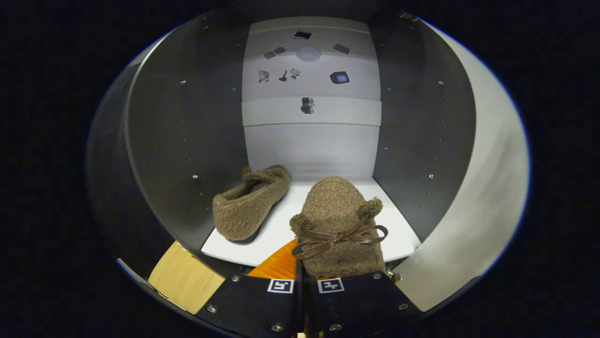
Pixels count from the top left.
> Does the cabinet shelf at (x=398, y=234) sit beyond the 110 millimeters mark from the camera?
Yes.
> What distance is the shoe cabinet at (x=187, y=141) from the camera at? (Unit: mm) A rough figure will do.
162 millimeters.
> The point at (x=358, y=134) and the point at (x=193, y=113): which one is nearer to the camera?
The point at (x=193, y=113).
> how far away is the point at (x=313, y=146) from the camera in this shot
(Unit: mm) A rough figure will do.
369 millimeters.
